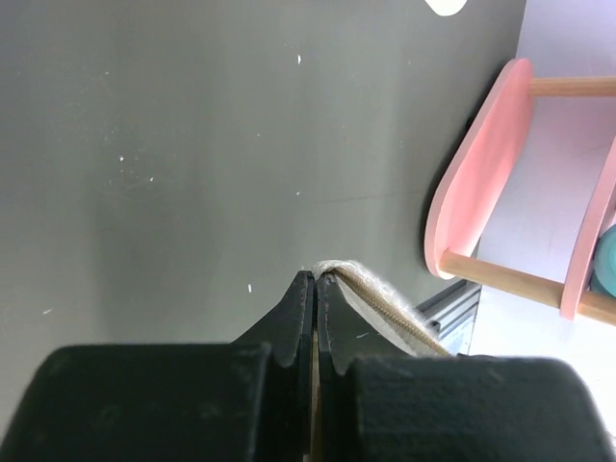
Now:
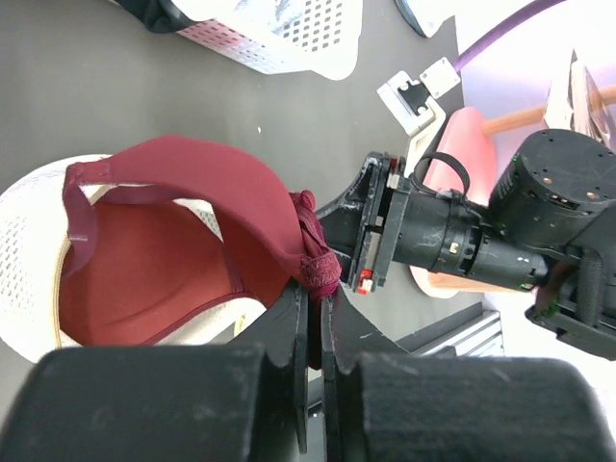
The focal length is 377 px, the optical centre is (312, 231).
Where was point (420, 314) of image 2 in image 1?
[418, 290]
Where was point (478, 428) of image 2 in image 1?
on the gripper
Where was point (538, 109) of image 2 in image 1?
[605, 81]
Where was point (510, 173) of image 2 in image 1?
moved
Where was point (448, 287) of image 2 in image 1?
[458, 274]
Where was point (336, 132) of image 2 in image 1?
[387, 74]
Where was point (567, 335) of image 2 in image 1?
out of view
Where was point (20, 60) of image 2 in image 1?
out of view
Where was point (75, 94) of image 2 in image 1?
out of view
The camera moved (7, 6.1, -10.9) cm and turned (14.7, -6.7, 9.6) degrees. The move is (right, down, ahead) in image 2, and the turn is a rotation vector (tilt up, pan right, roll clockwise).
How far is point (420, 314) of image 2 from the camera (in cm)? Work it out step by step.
Same point in image 1: (418, 290)
Lens distortion: small
With the camera's turn undone = (418, 290) rotated by (-14.7, 6.7, -9.6) degrees = (496, 375)
Disparity in x = 496 − 420 = 76 px
Pixels from centre = 496 − 312 = 184 px
Depth = (focal length × move right − pixels from centre × move ahead) / disparity = (377 × 7 − 184 × (-10.9)) / 76 = (2639 − (-2005.6)) / 76 = 4644.6 / 76 = 61.1 cm
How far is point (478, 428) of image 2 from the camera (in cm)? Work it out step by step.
Same point in image 1: it moves with the camera, so can't triangulate
Depth ≈ 2.9 cm
